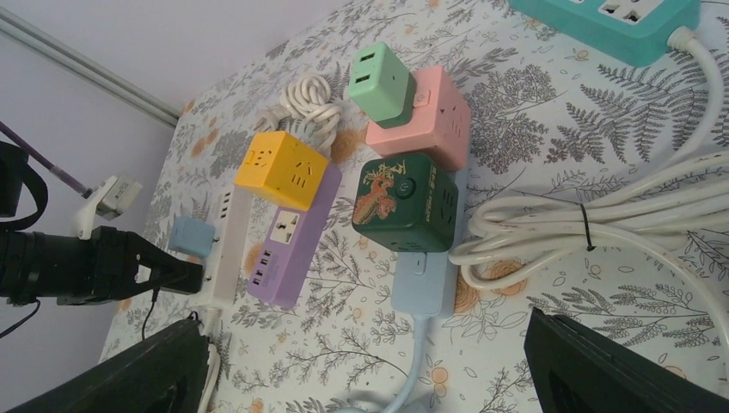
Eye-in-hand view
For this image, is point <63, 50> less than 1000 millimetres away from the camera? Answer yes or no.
Yes
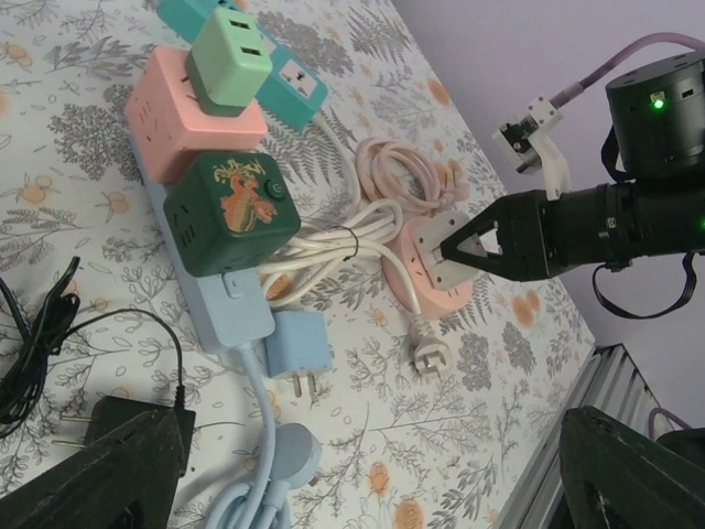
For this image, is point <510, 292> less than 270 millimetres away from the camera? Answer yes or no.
No
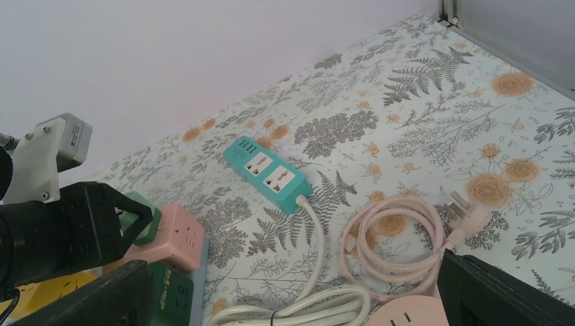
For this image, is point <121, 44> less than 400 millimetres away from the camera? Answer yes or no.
No
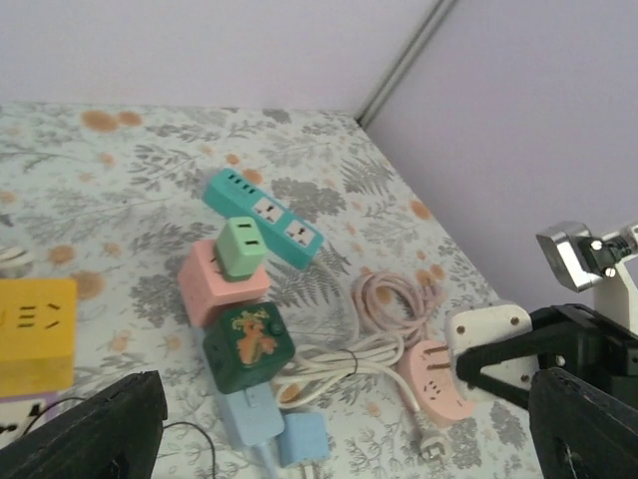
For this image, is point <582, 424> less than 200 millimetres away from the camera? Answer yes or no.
Yes
